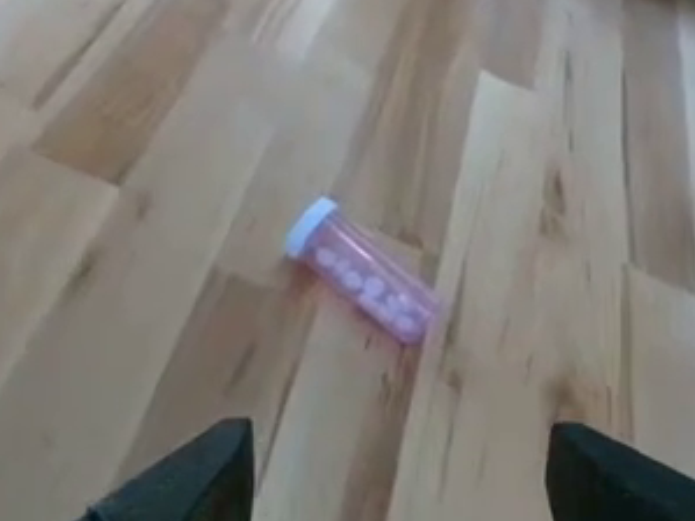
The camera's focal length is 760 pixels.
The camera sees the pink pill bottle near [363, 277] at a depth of 11.7 in.
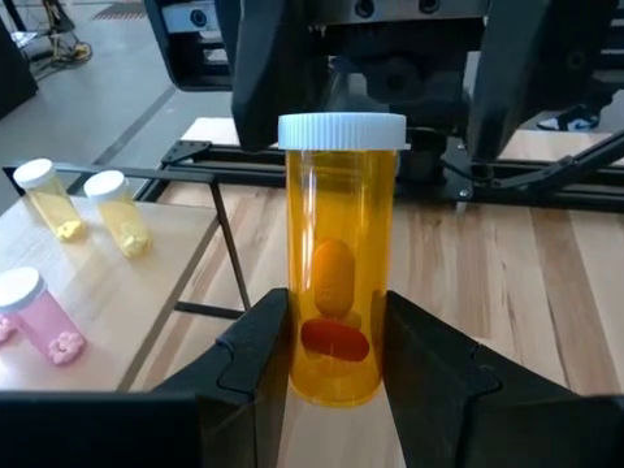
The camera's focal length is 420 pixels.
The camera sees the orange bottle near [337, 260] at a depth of 3.6 in.
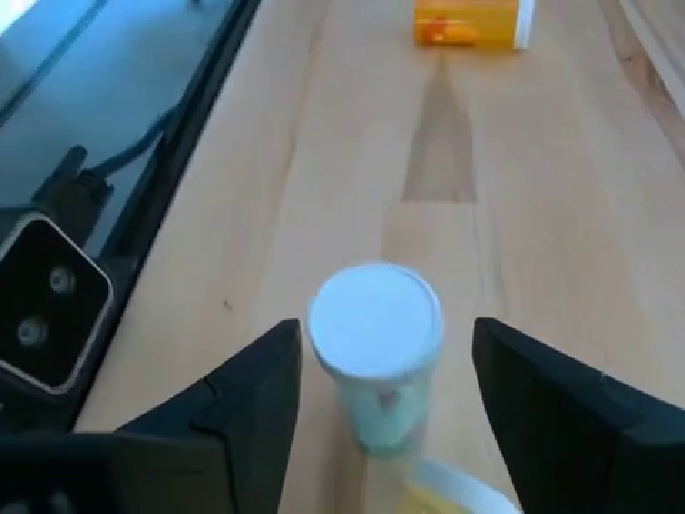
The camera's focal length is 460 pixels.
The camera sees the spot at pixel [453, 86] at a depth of 9.3 in.
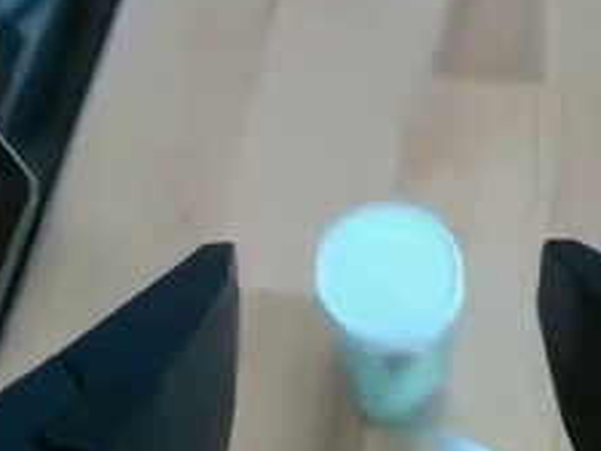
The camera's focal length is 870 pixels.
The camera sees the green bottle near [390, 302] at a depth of 6.1 in.
